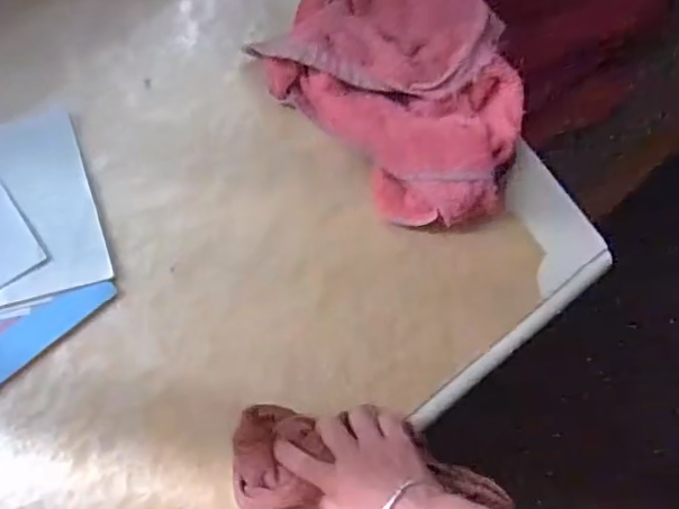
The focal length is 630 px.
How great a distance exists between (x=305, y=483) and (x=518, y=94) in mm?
366

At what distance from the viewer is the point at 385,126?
57.5cm

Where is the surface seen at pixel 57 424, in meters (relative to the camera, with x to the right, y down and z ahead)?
(-0.229, 0.136, 0.473)

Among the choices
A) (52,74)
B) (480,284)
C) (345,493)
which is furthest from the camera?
(480,284)

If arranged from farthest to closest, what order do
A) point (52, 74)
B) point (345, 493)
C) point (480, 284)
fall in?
point (480, 284) → point (52, 74) → point (345, 493)

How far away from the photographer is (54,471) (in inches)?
18.31

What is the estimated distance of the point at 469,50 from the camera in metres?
0.581

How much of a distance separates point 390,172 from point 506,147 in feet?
0.320

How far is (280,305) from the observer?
0.546 metres

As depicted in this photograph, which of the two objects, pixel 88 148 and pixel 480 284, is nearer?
pixel 88 148

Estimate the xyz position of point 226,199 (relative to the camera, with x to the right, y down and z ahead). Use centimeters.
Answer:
(-9.8, -4.6, 54.7)

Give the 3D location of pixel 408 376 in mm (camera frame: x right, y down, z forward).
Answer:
(58, 107, 555)

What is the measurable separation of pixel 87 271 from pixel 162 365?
0.324 feet

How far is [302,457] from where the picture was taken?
1.606 ft

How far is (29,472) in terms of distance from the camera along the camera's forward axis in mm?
461

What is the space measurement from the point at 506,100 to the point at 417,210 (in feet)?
0.385

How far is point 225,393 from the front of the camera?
51.4 cm

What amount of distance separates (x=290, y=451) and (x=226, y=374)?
84 millimetres

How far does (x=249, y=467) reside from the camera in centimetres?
48.3

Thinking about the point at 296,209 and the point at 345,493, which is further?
the point at 296,209

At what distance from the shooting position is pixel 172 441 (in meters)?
0.494

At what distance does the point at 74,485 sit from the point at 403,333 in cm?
30.7
